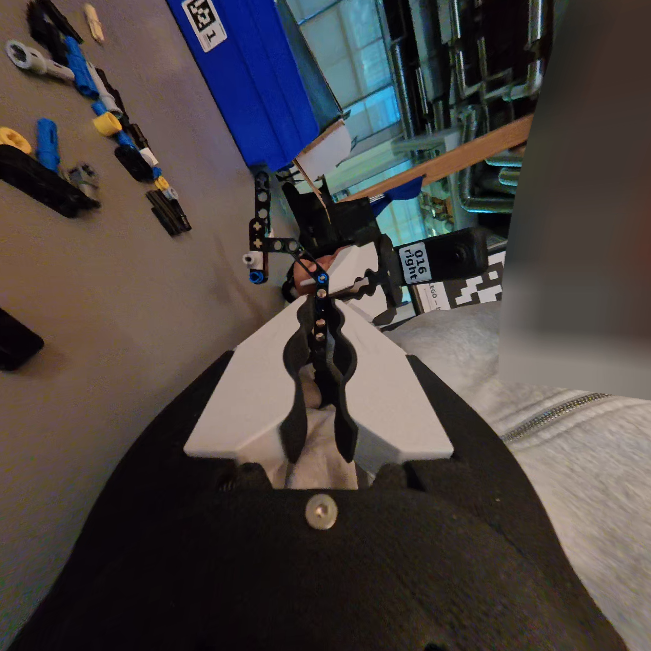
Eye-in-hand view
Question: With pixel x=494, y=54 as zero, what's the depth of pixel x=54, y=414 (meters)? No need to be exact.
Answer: -2.91 m.

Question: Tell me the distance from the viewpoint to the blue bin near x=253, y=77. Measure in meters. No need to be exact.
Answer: 0.31 m.

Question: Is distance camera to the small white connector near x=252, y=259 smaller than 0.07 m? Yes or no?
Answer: No.

